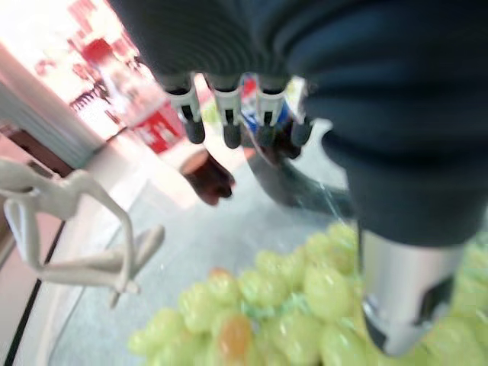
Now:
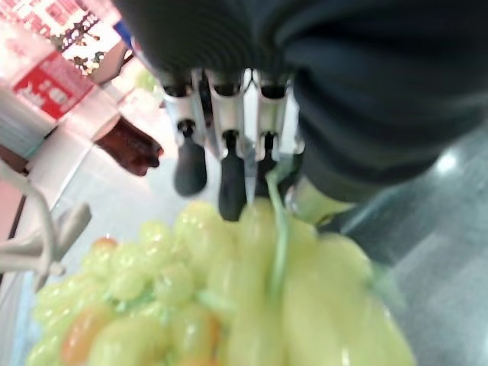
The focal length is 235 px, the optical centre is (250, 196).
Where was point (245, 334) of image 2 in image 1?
out of view
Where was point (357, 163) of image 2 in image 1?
on the gripper
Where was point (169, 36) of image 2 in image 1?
on the gripper
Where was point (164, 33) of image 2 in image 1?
on the gripper
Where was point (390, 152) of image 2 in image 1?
on the gripper
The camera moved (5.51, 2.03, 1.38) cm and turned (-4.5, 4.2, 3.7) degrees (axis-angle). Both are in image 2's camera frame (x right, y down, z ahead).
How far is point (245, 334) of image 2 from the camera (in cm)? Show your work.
Same point in image 1: out of view, so can't triangulate
Depth by eye ≈ 9.6 cm
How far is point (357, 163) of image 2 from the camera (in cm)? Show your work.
Same point in image 1: it moves with the camera, so can't triangulate
Depth by eye ≈ 6.6 cm
